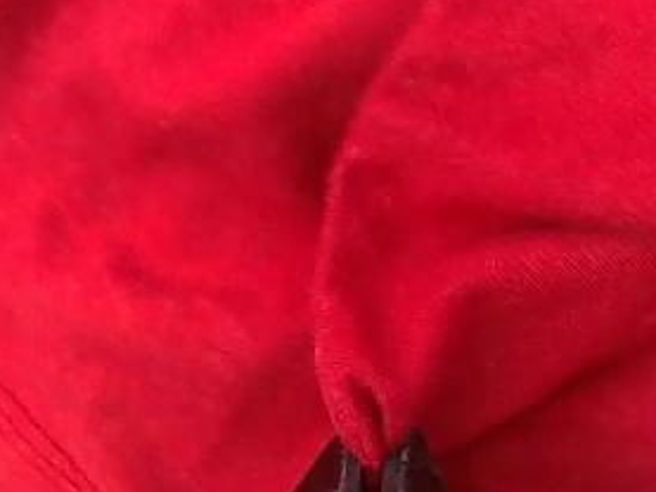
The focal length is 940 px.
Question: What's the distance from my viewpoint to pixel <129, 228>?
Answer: Around 17.2 cm.

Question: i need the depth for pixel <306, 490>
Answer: Around 11.5 cm.

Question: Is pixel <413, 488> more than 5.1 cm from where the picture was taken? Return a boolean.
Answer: True

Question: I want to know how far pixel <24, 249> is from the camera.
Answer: Around 18.1 cm.

